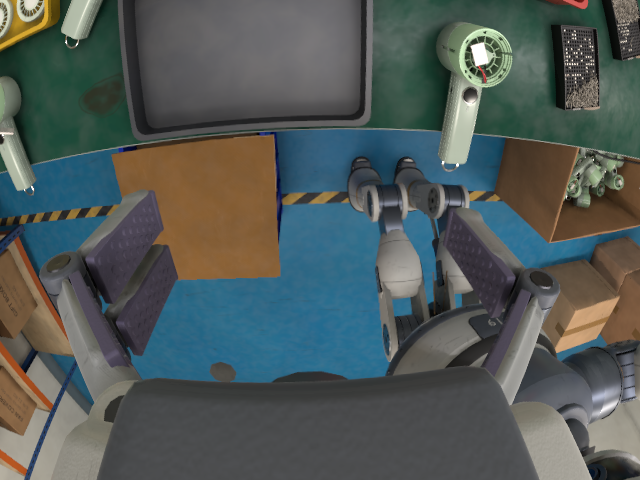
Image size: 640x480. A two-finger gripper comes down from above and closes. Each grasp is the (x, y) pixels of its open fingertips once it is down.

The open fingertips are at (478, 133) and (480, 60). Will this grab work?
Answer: No

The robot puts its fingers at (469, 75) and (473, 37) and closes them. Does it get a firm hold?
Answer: No

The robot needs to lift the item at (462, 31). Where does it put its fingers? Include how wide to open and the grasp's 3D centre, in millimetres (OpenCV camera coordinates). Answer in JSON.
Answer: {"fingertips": [[471, 15], [471, 94]], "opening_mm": 87, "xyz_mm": [158, -192, 277]}

